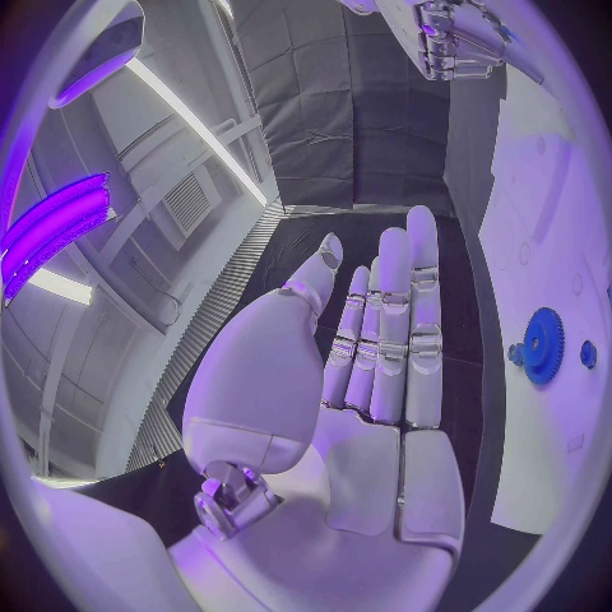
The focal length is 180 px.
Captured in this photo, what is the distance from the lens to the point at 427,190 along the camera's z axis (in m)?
0.86

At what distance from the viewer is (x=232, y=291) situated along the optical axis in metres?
1.29

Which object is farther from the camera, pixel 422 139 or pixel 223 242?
pixel 223 242

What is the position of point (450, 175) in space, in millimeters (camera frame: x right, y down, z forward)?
(414, -309, 348)

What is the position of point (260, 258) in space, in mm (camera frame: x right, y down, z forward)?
(-397, -326, 1379)

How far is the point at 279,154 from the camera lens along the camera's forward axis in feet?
3.85

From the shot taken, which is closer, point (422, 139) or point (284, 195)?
point (422, 139)

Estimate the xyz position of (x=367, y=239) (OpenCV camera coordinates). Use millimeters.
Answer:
(378, -350, 1039)

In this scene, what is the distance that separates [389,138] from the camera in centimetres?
75.9

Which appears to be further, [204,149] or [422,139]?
[204,149]

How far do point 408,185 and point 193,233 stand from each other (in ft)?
7.67

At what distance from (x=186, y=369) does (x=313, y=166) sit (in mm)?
1503

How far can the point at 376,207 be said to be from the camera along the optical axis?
1177mm

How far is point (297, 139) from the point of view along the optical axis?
101.2 cm

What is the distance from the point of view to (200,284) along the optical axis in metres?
1.58

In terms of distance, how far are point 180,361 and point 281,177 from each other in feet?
4.84

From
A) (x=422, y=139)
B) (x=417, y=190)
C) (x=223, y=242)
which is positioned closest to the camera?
(x=422, y=139)

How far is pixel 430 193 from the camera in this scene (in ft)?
2.81

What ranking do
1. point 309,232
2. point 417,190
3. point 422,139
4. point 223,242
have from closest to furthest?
point 422,139 < point 417,190 < point 309,232 < point 223,242

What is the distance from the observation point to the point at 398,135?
28.45 inches

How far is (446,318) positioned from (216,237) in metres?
2.40

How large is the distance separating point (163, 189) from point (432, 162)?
2.42 metres

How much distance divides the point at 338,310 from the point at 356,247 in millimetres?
392
